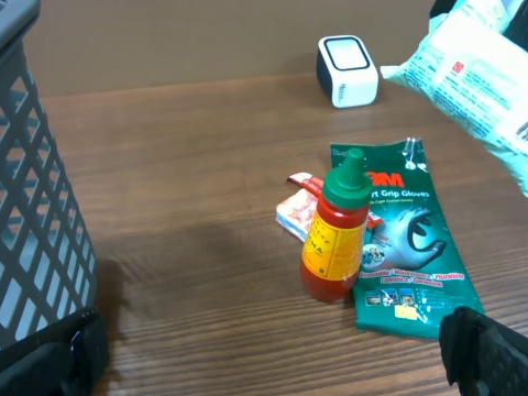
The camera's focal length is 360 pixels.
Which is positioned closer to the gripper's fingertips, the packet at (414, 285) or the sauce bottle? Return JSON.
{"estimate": "sauce bottle"}

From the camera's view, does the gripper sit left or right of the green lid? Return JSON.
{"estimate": "left"}

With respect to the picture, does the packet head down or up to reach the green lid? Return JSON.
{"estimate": "up"}

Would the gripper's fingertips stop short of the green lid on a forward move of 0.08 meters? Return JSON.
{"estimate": true}

